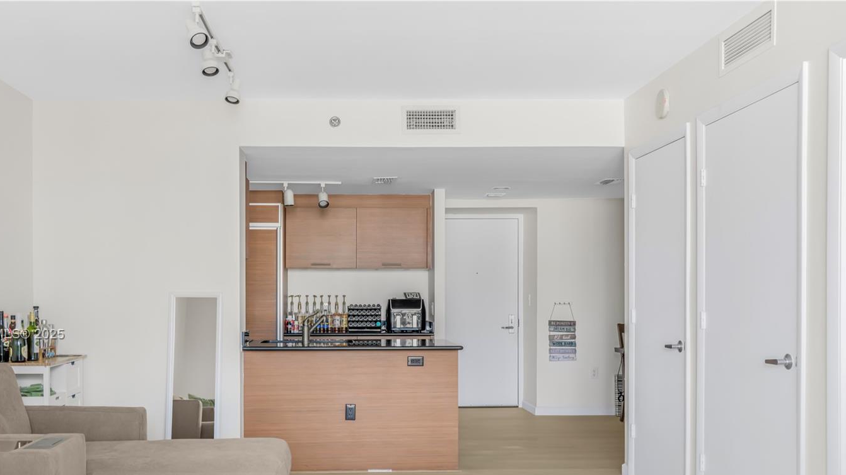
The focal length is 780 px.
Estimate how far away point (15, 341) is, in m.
5.022
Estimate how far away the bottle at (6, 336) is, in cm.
498.0
